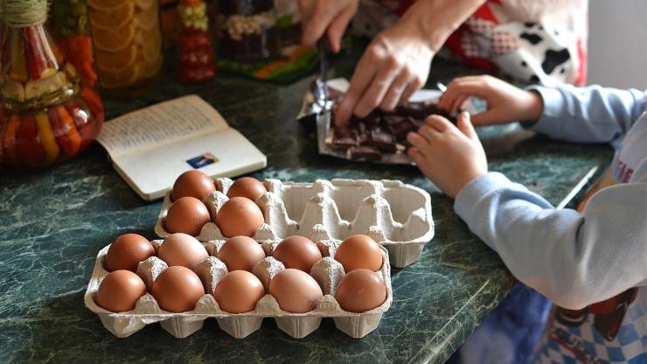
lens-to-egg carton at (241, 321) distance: 92.9cm
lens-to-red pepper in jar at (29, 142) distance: 111.1cm
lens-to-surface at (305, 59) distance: 138.9cm
